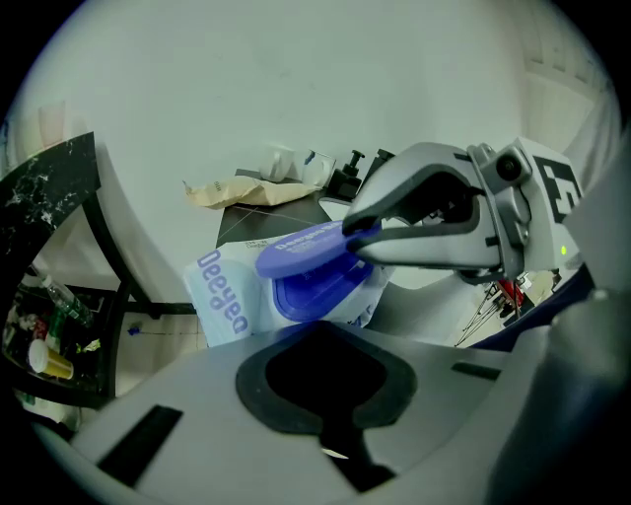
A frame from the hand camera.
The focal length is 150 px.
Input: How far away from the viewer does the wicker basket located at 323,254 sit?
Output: I can't spot any wicker basket.
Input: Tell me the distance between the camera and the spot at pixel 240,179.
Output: About 19.9 cm
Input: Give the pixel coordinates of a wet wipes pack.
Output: 226,296
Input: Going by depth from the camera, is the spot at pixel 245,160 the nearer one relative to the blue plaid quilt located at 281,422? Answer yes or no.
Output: I don't see the blue plaid quilt anywhere in the frame.
